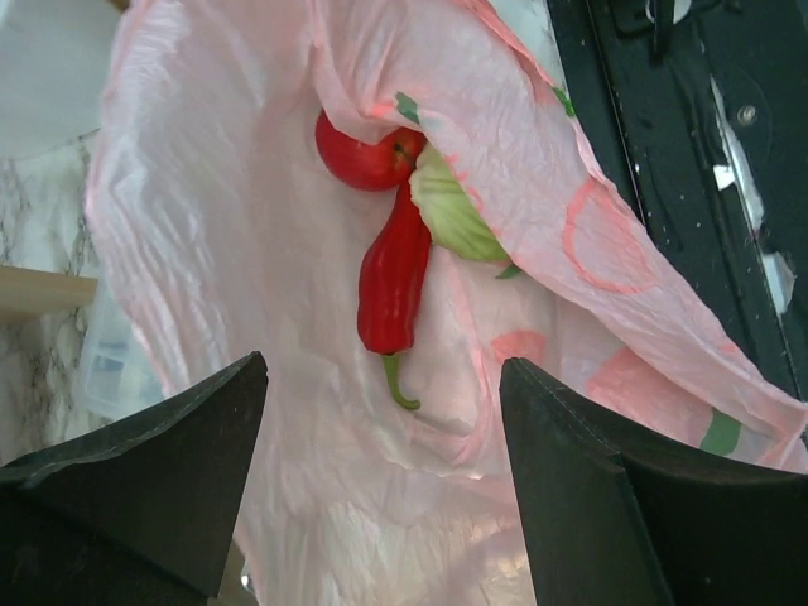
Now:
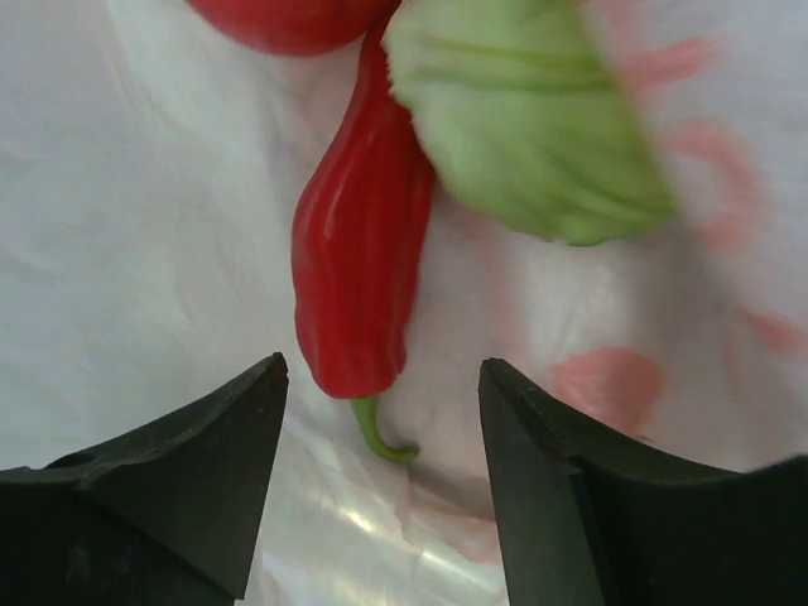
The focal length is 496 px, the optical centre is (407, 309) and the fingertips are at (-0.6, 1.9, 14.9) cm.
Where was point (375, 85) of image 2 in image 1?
[403, 200]
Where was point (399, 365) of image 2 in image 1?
[410, 341]
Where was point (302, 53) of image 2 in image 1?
[372, 190]
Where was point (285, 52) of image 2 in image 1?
[364, 189]
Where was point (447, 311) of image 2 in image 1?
[436, 315]
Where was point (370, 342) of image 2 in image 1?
[396, 323]
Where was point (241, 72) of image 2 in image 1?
[339, 201]
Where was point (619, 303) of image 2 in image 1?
[523, 307]
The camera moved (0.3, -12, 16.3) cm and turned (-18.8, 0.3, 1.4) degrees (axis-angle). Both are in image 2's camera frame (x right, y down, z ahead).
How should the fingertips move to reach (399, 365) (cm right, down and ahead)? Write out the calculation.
Same point in image 1: (410, 341)
Lens distortion: small
With the camera's turn undone = (410, 341) rotated by (18.8, -0.3, -1.4) degrees = (406, 175)
Parallax in y = 175 − 365 = -190 px
Pixels from centre = 175 − 309 = -134 px
Depth = (focal length × move down − pixels from centre × move ahead) / parallax = (496 × (-12) − (-134) × 16.3) / (-190) = (-5952 − (-2184.2)) / (-190) = -3767.8 / (-190) = 19.8 cm
Right of the camera = (x − centre x) × depth / focal length = (399 − 407) × 19.8 / 496 = -0.3 cm
Down from the camera = (y − centre y) × depth / focal length = (365 − 309) × 19.8 / 496 = 2.2 cm
Offset = (right, down, depth) − fingertips = (-0.3, 2.2, 19.8) − (-0.6, 1.9, 14.9) = (0.3, 0.3, 4.9) cm
Is that point where the fingertips would close? no
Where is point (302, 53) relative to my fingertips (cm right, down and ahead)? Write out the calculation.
Same point in image 1: (372, 190)
Lens distortion: small
With the camera's turn undone = (372, 190) rotated by (18.8, -0.3, -1.4) degrees = (358, -3)
Parallax in x = 358 − 302 = 56 px
Pixels from centre = 358 − 407 = -49 px
Depth = (focal length × move right − pixels from centre × move ahead) / parallax = (496 × 0.3 − (-49) × 16.3) / 56 = (148.8 − (-798.7)) / 56 = 947.5 / 56 = 16.9 cm
Right of the camera = (x − centre x) × depth / focal length = (302 − 407) × 16.9 / 496 = -3.6 cm
Down from the camera = (y − centre y) × depth / focal length = (53 − 309) × 16.9 / 496 = -8.7 cm
Offset = (right, down, depth) − fingertips = (-3.6, -8.7, 16.9) − (-0.6, 1.9, 14.9) = (-3.0, -10.6, 2.0) cm
Is that point where the fingertips would close? no
